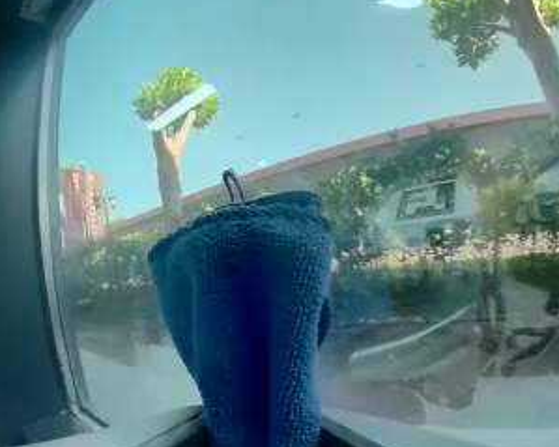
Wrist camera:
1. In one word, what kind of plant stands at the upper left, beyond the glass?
Tree
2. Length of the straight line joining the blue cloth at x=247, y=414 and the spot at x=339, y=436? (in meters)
roughly 0.027m
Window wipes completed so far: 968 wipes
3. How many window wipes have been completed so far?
So far, 968 wipes have been completed.
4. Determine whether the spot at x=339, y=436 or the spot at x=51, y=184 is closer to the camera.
The spot at x=339, y=436 is closer to the camera.
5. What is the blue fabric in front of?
A glass window
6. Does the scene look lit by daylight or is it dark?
Bright daylight
